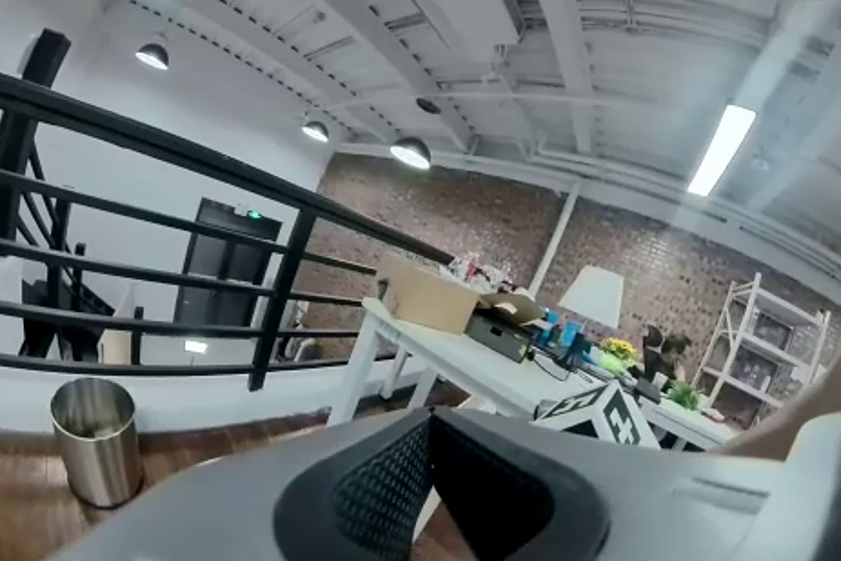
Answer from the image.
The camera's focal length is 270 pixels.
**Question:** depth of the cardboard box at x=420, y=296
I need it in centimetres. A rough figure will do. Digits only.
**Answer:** 69

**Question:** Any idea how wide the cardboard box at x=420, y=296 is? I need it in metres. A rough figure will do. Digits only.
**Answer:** 0.14

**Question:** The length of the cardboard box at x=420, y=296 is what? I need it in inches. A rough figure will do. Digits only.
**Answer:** 11

